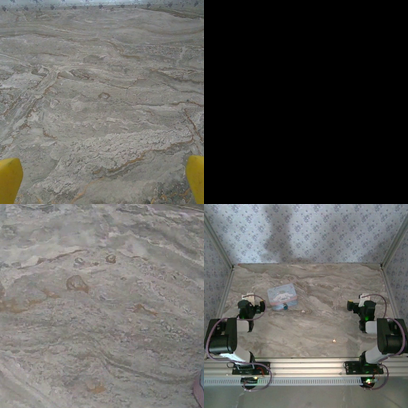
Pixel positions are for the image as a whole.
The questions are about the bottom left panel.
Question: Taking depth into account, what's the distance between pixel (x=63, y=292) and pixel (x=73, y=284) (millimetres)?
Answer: 10 millimetres

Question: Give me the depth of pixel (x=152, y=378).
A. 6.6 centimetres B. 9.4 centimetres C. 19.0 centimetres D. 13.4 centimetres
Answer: C

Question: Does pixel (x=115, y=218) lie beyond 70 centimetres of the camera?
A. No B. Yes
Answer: A

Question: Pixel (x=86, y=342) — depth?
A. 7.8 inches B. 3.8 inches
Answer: A

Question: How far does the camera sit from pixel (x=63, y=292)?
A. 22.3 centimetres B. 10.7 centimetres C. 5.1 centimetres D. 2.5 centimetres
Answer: A

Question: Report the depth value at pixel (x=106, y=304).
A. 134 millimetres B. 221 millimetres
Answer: B

